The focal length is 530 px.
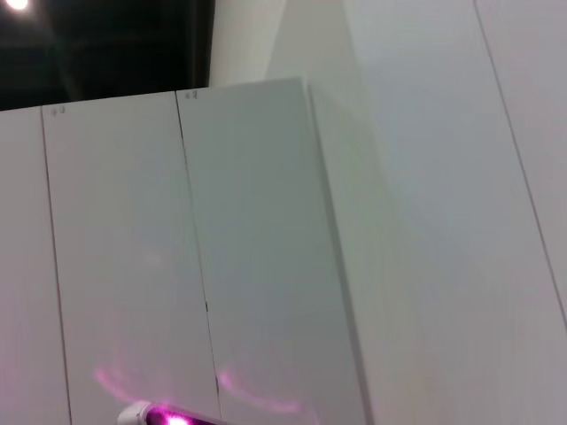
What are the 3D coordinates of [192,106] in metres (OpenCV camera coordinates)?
(-0.269, -0.300, 1.495)

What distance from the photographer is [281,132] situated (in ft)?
4.83

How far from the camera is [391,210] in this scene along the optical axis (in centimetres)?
99.0

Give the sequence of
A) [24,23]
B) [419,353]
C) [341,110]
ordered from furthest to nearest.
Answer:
[24,23]
[341,110]
[419,353]

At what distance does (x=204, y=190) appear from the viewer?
56.54 inches

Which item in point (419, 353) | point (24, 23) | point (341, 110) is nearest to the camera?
point (419, 353)

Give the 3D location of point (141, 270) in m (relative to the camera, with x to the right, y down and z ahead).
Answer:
(-0.379, 0.144, 1.377)

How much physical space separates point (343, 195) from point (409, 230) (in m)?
0.35

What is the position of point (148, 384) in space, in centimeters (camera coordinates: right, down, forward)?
(-33.8, 41.0, 129.7)

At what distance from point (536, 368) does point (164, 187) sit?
104.5cm

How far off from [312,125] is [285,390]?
2.292 ft

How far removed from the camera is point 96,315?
4.404ft

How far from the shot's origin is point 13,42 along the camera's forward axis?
4.28 meters

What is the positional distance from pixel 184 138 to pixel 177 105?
0.10 meters

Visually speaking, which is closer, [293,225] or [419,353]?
[419,353]

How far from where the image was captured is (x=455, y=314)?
80.6 centimetres

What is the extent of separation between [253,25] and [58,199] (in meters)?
0.96

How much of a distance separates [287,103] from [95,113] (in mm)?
530

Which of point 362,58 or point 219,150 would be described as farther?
point 219,150

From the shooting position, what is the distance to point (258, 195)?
56.43 inches

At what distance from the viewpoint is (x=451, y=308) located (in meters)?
0.82

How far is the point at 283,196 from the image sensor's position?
1.43m

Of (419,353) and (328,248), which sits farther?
(328,248)
